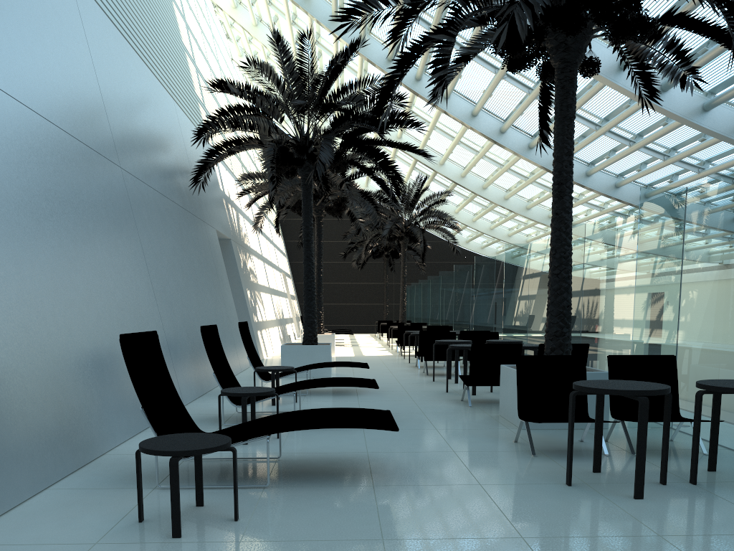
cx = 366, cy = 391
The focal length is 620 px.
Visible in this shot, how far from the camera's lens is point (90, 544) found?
3564 mm

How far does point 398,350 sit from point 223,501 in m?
16.0

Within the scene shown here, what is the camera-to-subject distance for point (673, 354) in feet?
22.9

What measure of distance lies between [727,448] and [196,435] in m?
5.00

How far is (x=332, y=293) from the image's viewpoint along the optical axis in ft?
122

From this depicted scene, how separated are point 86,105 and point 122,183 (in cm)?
102

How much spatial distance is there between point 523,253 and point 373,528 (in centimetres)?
977

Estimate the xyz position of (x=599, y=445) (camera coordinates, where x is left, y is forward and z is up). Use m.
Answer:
(-1.90, 5.11, -0.44)

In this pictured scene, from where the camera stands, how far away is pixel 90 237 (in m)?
6.67

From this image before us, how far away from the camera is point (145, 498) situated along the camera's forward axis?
4.42 meters

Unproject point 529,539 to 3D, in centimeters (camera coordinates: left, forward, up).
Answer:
(-95, 364, -86)

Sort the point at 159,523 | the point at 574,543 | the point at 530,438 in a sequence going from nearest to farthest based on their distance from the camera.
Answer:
the point at 574,543 < the point at 159,523 < the point at 530,438

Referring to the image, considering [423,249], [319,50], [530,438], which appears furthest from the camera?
[423,249]

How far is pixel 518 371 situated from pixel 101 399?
13.4 ft

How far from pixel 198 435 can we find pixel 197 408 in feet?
15.1

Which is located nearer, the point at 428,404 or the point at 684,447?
the point at 684,447

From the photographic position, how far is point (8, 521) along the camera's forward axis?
3.94 metres

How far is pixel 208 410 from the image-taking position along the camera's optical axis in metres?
8.36

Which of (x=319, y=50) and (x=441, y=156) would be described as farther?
(x=441, y=156)

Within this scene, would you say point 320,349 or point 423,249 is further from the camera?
point 423,249

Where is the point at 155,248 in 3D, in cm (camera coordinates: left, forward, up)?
(307, 906, 208)

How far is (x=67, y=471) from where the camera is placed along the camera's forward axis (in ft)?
16.5

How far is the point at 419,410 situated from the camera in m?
8.42
